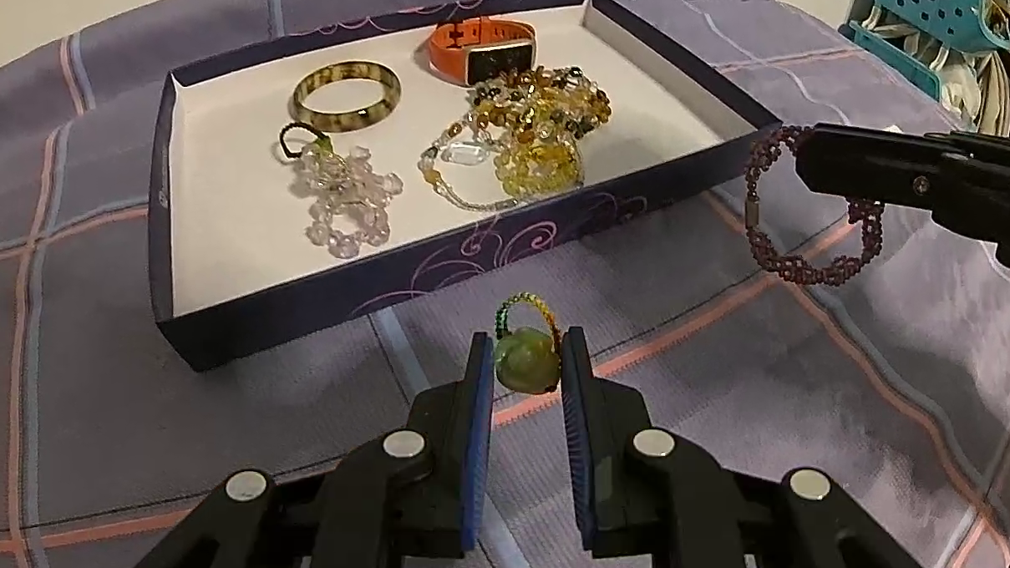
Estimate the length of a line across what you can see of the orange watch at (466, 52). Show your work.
True size ≈ 6.3 cm
Edge pixels: (429, 59), (534, 40)
Apparent size = √((534 − 429)² + (59 − 40)²) = 107 px
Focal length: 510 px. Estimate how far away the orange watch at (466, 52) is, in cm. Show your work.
Distance = focal length × true size / apparent size = 510 × 6.3 / 107 = 30.0 cm
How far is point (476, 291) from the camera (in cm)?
19.5
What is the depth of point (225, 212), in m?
0.21
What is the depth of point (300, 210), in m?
0.21
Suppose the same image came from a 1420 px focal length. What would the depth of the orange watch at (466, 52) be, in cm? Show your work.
Distance = focal length × true size / apparent size = 1420 × 6.3 / 107 = 83.6 cm
